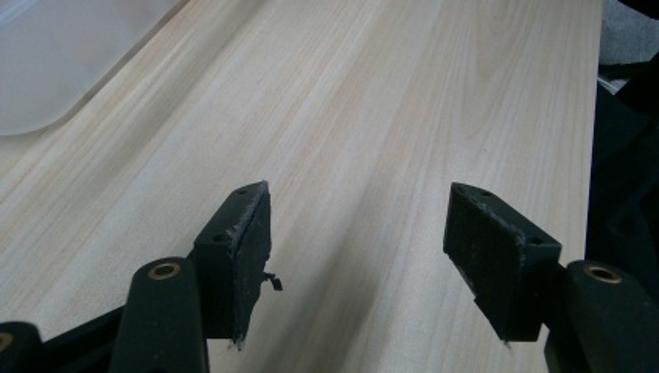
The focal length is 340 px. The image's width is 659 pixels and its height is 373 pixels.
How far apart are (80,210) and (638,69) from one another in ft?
4.966

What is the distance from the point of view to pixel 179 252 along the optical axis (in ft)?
0.400

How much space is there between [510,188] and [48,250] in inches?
7.47

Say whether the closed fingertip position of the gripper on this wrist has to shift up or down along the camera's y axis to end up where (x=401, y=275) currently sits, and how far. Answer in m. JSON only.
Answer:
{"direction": "down", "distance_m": 0.028}

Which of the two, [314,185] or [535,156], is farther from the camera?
[535,156]

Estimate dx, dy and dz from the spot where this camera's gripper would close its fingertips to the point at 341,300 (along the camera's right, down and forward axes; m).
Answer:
(-0.005, 0.035, 0.013)

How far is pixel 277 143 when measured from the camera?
5.74 inches

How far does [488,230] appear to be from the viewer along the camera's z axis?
0.078 m

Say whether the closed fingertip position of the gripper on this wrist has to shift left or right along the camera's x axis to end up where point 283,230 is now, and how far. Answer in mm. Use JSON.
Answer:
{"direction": "left", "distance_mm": 28}

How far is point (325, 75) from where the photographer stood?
0.165 meters

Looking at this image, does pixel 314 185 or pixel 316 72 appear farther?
pixel 316 72

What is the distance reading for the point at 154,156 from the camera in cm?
13.3

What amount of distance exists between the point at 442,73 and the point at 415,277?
0.110 meters

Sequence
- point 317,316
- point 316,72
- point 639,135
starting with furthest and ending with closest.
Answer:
point 639,135 → point 316,72 → point 317,316

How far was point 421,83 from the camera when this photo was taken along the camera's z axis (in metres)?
0.175

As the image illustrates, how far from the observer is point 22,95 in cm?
10.7

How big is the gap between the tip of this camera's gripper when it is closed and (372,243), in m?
0.030

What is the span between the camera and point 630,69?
1104 mm

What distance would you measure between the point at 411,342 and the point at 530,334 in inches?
2.43

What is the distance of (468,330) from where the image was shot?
0.433ft

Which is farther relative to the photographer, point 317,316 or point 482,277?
point 317,316

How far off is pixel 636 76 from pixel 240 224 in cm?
49.3

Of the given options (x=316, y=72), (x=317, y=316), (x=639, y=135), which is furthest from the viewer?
(x=639, y=135)

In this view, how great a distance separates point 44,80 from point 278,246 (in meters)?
0.096

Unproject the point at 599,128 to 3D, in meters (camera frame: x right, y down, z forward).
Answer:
(0.226, -0.050, 0.281)

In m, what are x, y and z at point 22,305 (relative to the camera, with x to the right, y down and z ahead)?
(-0.098, 0.038, 0.107)

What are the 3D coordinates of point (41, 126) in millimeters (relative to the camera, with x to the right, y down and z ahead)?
(-106, -22, 123)
